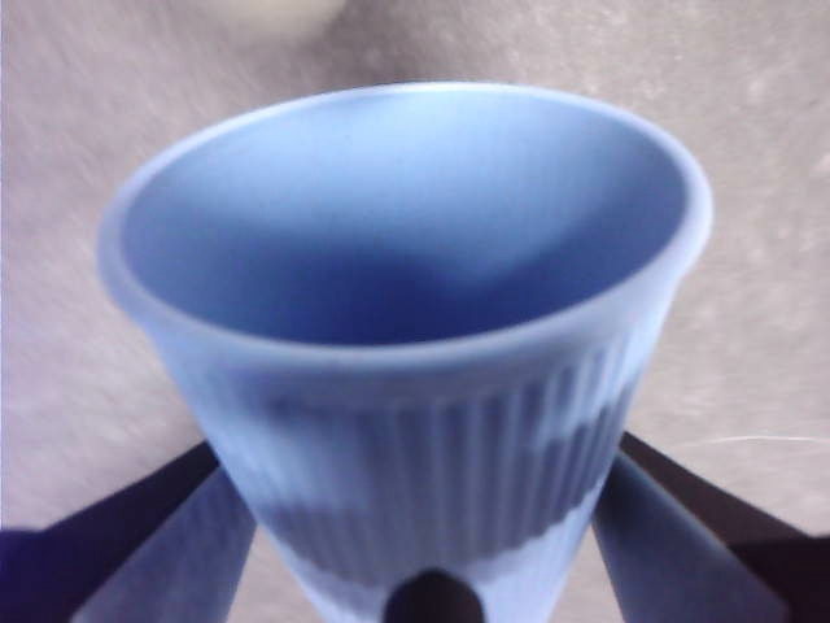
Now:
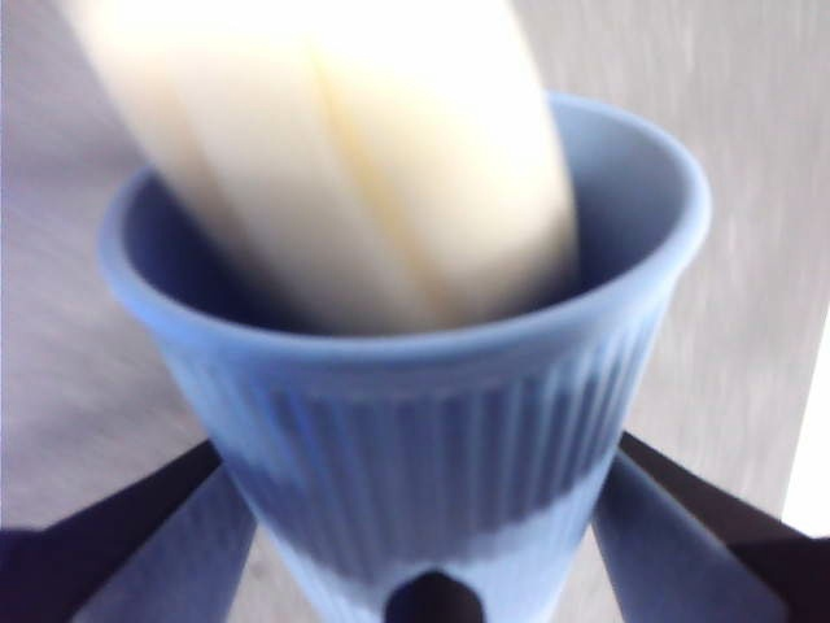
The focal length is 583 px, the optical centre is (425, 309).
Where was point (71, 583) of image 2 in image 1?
on the gripper
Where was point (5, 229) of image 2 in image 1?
[7, 282]
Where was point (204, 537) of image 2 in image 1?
on the gripper
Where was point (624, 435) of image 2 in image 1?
on the gripper
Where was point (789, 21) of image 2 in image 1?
out of view
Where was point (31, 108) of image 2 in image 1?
[10, 173]
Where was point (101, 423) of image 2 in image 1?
[130, 454]
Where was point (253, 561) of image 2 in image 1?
on the gripper
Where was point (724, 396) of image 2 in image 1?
out of view
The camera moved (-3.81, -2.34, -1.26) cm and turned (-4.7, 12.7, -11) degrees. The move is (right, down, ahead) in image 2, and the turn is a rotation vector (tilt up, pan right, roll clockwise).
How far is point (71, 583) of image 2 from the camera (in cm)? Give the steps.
Match in image 1: it moves with the camera, so can't triangulate
Depth ≈ 5.2 cm
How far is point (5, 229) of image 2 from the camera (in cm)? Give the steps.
Match in image 1: (7, 282)
Lens distortion: small
Corrected for the turn = (7, 282) rotated by (4.7, -12.7, 11) degrees = (-216, 110)
Disparity in x = -216 - 5 = -221 px
Pixels from centre = -216 - 425 = -641 px
Depth = (focal length × move right - pixels from centre × move ahead) / disparity = (583 × (-3.81) - (-641) × (-1.26)) / (-221) = (-2221.23 - 807.66) / (-221) = -3028.89 / (-221) = 13.7 cm
